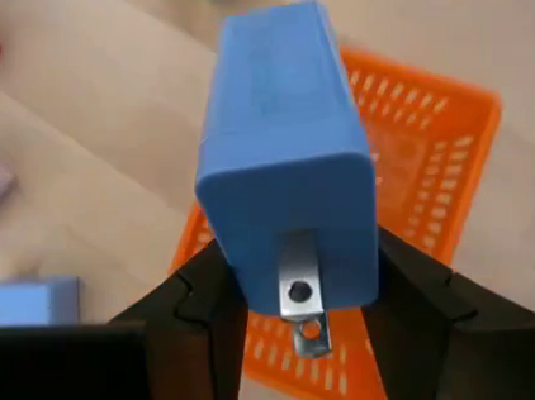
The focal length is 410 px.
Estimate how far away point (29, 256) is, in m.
0.255
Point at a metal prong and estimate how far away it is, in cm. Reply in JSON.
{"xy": [301, 290], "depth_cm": 7.3}
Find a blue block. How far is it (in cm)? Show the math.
Position in the image: (284, 176)
Opposite edges: (197, 178), (368, 147)
Apparent size = sqrt((368 - 197)**2 + (178 - 147)**2) = 174 px
Physical size ~ 2.8 cm
Distance = focal length * physical size / apparent size = 410 * 2.8 / 174 = 6.6 cm
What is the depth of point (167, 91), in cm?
25.1
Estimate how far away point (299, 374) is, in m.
0.187
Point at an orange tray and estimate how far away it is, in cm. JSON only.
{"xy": [430, 115], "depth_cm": 20.6}
